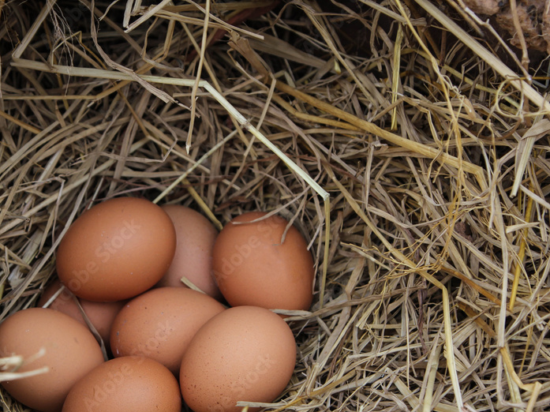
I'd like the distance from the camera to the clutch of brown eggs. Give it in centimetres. 34.8
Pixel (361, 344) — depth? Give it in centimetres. 34.0
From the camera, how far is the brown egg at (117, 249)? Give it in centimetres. 34.7
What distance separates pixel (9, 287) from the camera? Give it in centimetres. 37.4
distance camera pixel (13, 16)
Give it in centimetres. 34.9
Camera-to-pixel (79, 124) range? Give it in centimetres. 37.4
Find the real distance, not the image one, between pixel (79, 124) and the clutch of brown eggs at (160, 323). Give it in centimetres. 10.5
